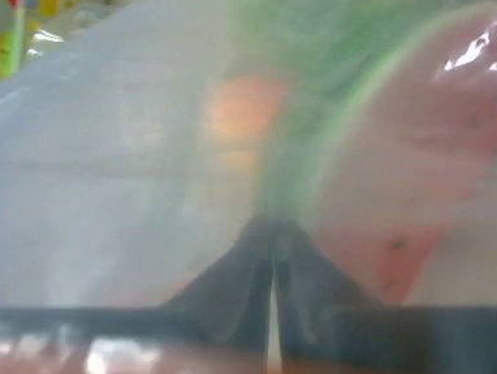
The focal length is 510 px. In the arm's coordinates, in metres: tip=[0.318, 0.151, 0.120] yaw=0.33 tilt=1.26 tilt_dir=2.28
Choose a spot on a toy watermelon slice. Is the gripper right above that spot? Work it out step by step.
Toy watermelon slice: at (385, 172)
Spot straight below the gripper: (430, 229)
Error right in the picture ≈ -0.016 m
Error up in the picture ≈ 0.024 m
Picture right, in the arm's axes = (cos(yaw), sin(yaw)) = (cos(0.33), sin(0.33)) = (0.946, 0.324)
Picture up, in the arm's axes = (-sin(yaw), cos(yaw)) = (-0.324, 0.946)
Move = error right × picture right + error up × picture up = -0.016 × (0.946, 0.324) + 0.024 × (-0.324, 0.946) = (-0.023, 0.018) m
Target = tip + move = (0.318, 0.151) + (-0.023, 0.018) = (0.295, 0.169) m
Distance to move = √((-0.023)² + 0.018²) = 0.029 m
Lined up (within 0.02 m)? 0.029 ≥ 0.02, so no
